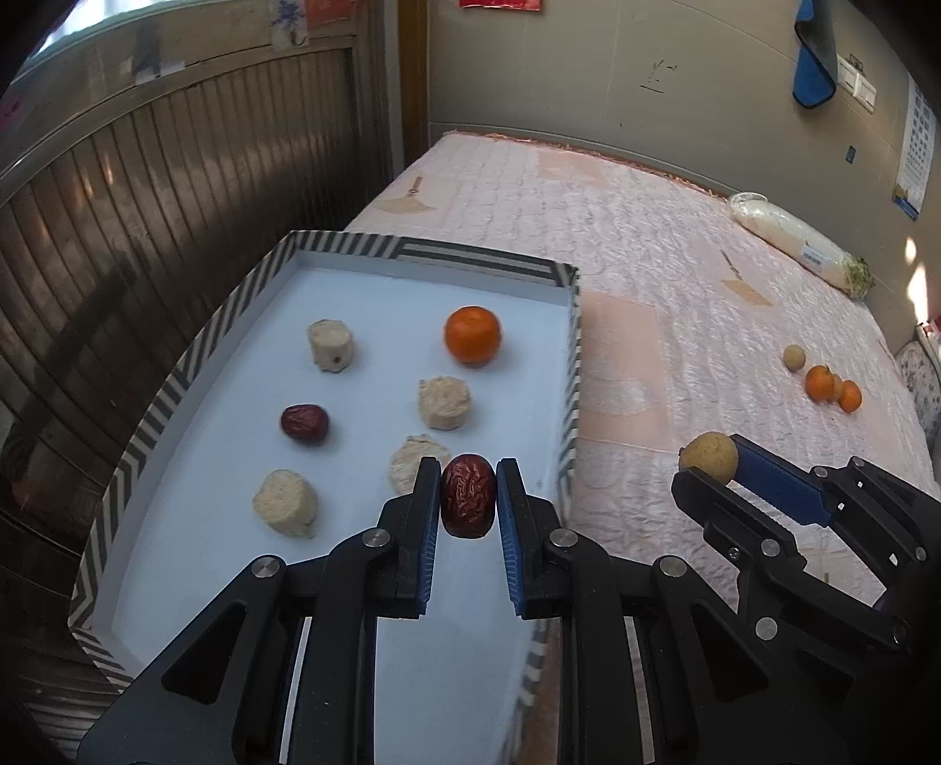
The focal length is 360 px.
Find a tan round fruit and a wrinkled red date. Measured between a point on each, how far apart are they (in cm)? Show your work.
Tan round fruit: at (710, 457), depth ≈ 11.0 cm
Wrinkled red date: at (467, 495), depth ≈ 11.0 cm
Gap in the image plane ≈ 9.0 cm
Depth gap = 11.0 − 11.0 = 0.0 cm
Distance = √(gap in the image plane² + depth gap²) = √(9.0² + 0.0²) = 9.0 cm
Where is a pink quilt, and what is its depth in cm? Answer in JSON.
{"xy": [646, 283], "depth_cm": 28.4}
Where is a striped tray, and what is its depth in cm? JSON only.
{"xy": [424, 250], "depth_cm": 24.5}
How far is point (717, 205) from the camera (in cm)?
45.0
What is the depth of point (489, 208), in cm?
34.9
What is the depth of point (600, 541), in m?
0.158
